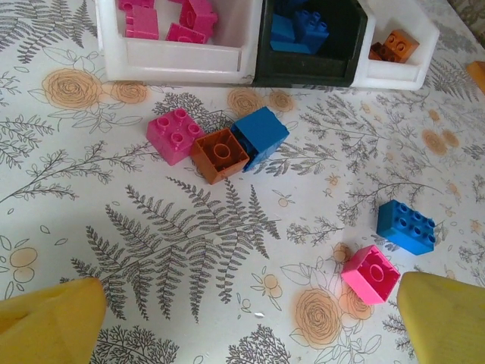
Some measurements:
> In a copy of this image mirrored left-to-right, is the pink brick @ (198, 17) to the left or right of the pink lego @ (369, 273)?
Right
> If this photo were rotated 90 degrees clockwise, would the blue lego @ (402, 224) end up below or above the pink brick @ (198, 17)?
Below
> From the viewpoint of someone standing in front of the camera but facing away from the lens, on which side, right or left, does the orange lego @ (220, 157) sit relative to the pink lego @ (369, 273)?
Left
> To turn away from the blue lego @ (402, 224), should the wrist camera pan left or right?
Left
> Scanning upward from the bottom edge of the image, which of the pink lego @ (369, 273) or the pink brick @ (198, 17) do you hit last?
The pink brick
